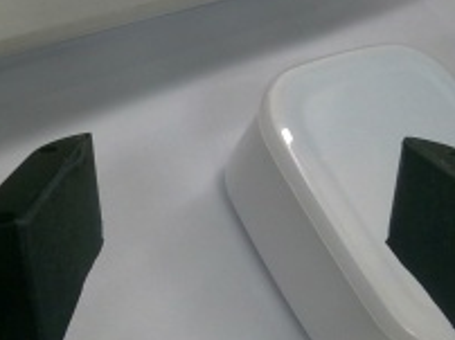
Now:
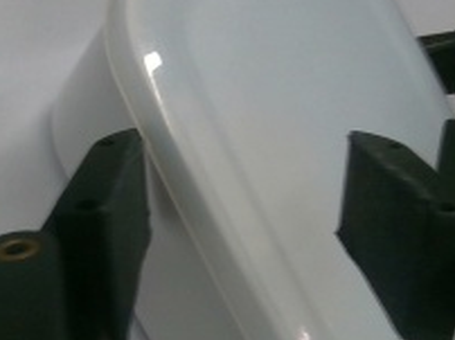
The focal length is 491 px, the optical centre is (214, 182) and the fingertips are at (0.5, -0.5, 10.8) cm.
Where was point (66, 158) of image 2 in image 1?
[238, 204]
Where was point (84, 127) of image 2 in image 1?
[247, 179]
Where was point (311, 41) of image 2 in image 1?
[390, 113]
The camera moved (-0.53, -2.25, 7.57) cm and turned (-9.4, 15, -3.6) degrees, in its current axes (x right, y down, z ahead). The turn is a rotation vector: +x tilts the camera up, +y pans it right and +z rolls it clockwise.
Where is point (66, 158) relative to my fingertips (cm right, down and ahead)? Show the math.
Match in image 1: (238, 204)
Lens distortion: small
With the camera's turn undone = (238, 204) rotated by (9.4, -15, 3.6) degrees = (108, 120)
Parallax in x = 108 − 66 = 42 px
Pixels from centre = 108 − 214 = -106 px
Depth = (focal length × move right − pixels from centre × move ahead) / parallax = (491 × (-0.53) − (-106) × 7.57) / 42 = (-260.23 − (-802.42)) / 42 = 542.19 / 42 = 12.9 cm
Right of the camera = (x − centre x) × depth / focal length = (66 − 214) × 12.9 / 491 = -3.9 cm
Down from the camera = (y − centre y) × depth / focal length = (158 − 182) × 12.9 / 491 = -0.6 cm
Offset = (right, down, depth) − fingertips = (-3.9, -0.6, 12.9) − (0.5, -0.5, 10.8) = (-4.4, -0.1, 2.1) cm
Would closing now pinch that exact spot? no
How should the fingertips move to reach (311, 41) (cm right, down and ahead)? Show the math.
Match in image 1: (390, 113)
Lens distortion: small
With the camera's turn undone = (390, 113) rotated by (9.4, -15, 3.6) degrees = (264, 42)
Parallax in x = 264 − 311 = -47 px
Pixels from centre = 264 − 214 = 50 px
Depth = (focal length × move right − pixels from centre × move ahead) / parallax = (491 × (-0.53) − 50 × 7.57) / (-47) = (-260.23 − 378.5) / (-47) = -638.73 / (-47) = 13.6 cm
Right of the camera = (x − centre x) × depth / focal length = (311 − 214) × 13.6 / 491 = 2.7 cm
Down from the camera = (y − centre y) × depth / focal length = (41 − 182) × 13.6 / 491 = -3.9 cm
Offset = (right, down, depth) − fingertips = (2.7, -3.9, 13.6) − (0.5, -0.5, 10.8) = (2.2, -3.4, 2.8) cm
Would closing now pinch that exact spot? no
